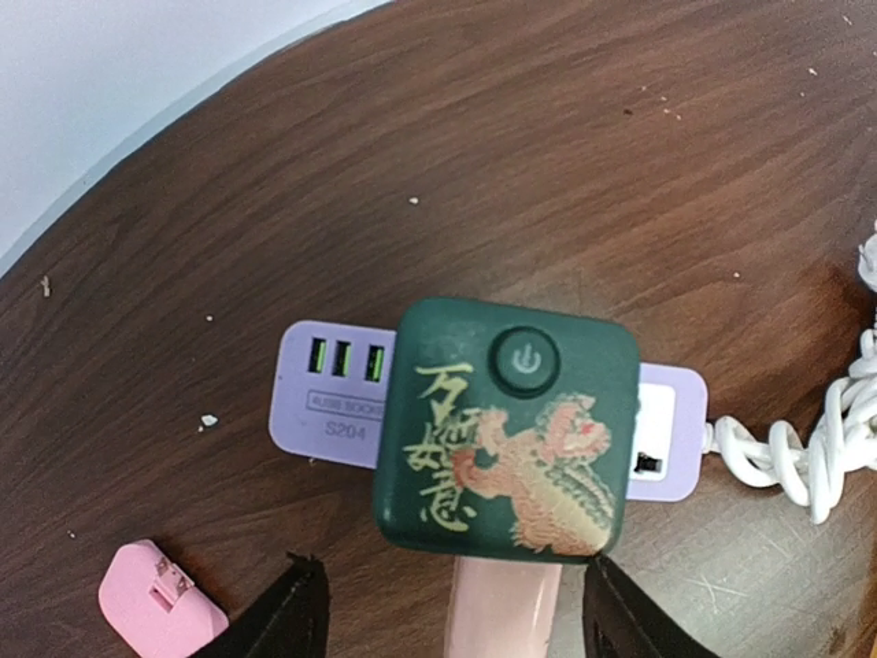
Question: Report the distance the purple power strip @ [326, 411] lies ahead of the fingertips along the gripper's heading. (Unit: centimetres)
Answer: 6.9 cm.

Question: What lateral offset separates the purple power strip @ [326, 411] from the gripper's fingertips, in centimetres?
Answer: Left by 4.5 cm.

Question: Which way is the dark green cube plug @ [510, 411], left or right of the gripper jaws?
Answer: Right.

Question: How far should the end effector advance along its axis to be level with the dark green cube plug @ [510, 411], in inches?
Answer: 0.6 in.

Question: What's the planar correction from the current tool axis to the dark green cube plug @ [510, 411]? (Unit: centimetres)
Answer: Right by 1.1 cm, then up by 3.5 cm.

